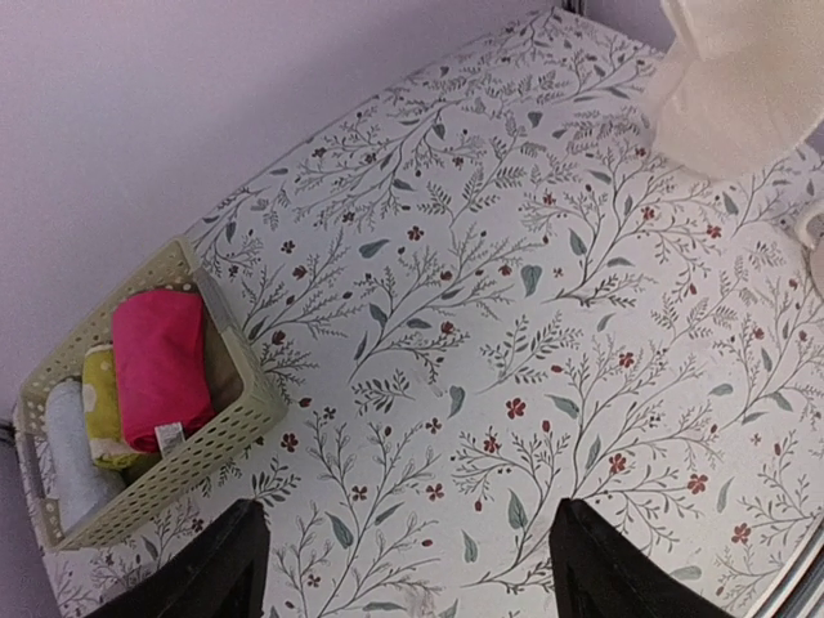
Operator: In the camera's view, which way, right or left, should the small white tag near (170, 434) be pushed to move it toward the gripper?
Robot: right
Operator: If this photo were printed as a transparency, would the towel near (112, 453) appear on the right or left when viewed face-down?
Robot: right
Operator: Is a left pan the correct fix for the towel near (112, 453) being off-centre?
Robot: yes
